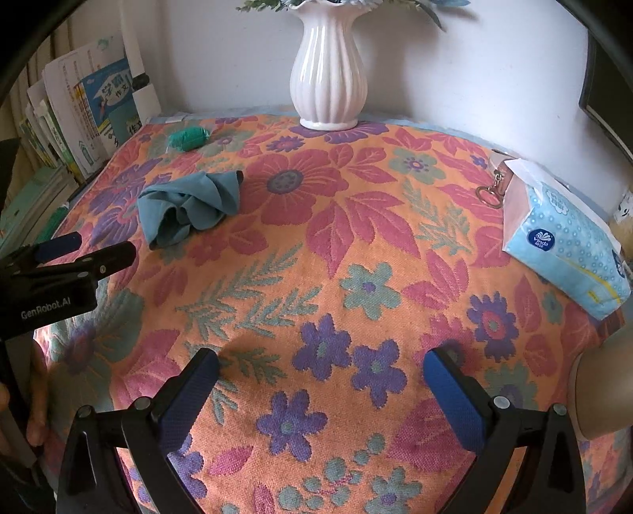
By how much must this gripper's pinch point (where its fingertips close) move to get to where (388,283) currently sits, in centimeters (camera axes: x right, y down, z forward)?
(3.8, -3.5, 0.5)

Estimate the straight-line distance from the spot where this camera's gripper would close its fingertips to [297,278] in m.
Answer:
0.041

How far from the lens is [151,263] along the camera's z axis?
0.484ft

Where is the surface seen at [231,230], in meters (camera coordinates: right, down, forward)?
(-0.061, -0.035, 0.161)

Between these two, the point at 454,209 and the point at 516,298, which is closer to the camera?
the point at 516,298

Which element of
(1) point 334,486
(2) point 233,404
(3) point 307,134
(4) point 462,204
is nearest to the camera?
(1) point 334,486

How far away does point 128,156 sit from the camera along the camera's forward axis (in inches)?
10.22

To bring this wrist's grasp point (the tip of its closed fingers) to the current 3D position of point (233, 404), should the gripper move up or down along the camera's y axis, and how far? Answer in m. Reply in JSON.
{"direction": "down", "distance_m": 0.022}

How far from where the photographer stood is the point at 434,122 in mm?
300

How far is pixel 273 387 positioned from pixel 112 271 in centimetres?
12.6

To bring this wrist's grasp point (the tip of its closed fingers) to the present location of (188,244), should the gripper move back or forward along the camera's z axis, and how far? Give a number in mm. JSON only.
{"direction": "forward", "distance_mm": 26}

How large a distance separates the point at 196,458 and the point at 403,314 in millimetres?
130

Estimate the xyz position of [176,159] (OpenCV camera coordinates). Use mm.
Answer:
(-176, -150, 236)

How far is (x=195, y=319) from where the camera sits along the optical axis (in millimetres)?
124

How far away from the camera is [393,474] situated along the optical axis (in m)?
0.079

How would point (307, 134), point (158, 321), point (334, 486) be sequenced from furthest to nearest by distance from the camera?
1. point (307, 134)
2. point (158, 321)
3. point (334, 486)

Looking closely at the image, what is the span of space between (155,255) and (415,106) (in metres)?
0.396

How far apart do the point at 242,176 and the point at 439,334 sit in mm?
187

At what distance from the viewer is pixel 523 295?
0.410ft

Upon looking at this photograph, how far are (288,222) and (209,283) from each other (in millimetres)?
66

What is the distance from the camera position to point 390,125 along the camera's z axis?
0.259 metres

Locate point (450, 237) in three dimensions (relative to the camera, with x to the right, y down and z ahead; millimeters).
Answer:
(93, -31, 154)

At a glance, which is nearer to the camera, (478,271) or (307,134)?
(478,271)

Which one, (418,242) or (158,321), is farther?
(418,242)

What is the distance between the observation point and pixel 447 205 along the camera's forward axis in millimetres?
173

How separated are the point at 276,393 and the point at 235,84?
46.6 cm

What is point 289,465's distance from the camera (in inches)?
3.29
